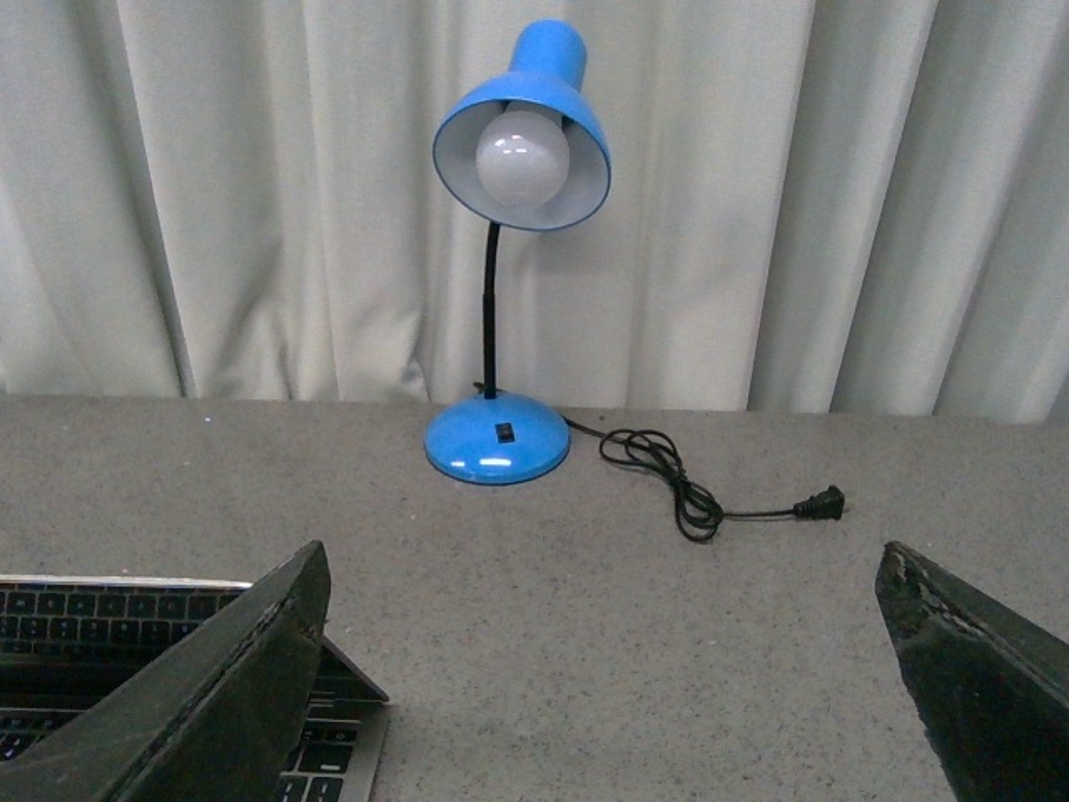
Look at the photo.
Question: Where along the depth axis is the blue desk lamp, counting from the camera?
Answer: 40.6 cm

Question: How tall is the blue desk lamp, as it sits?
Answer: 34.7 cm

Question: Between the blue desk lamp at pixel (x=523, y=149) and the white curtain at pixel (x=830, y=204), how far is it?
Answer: 34.3 cm

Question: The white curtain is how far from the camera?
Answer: 60.5 cm

